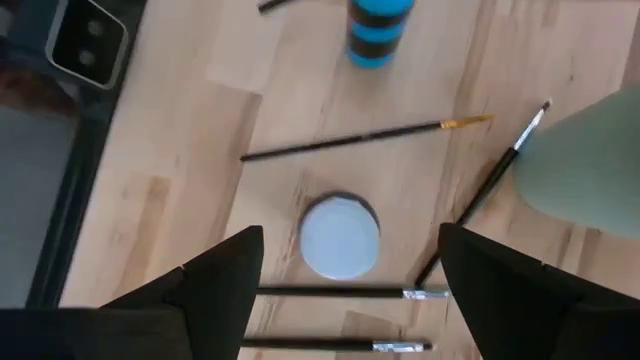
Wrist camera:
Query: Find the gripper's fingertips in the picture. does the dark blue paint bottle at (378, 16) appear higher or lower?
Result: higher
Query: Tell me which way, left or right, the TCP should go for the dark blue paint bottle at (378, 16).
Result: right
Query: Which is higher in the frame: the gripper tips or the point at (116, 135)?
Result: the point at (116, 135)
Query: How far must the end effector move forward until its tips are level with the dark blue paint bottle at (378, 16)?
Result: 2.8 in
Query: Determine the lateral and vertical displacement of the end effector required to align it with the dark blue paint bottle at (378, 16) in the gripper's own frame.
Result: right by 0.5 in and up by 2.9 in
